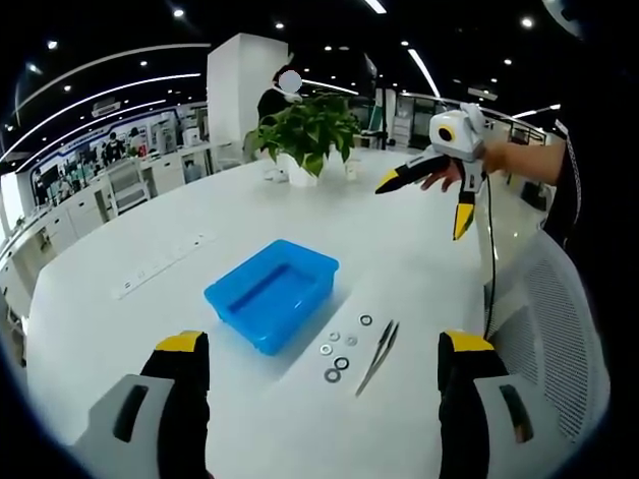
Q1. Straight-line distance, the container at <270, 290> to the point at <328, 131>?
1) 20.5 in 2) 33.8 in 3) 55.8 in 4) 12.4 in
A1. 1)

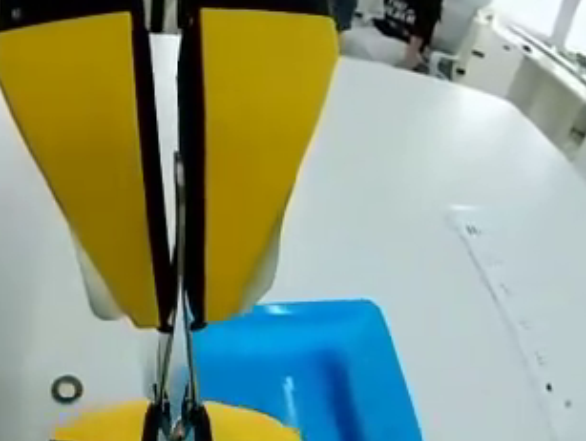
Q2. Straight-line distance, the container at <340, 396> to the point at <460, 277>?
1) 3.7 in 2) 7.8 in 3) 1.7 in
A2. 2)

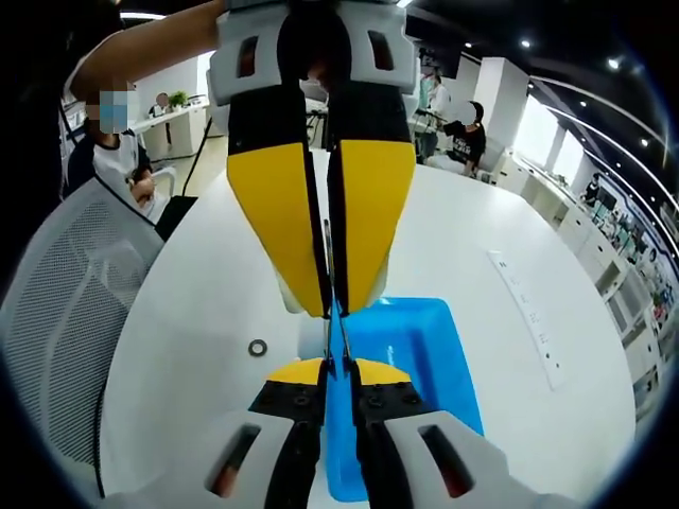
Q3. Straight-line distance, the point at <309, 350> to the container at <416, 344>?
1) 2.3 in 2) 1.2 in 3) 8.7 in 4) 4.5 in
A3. 4)

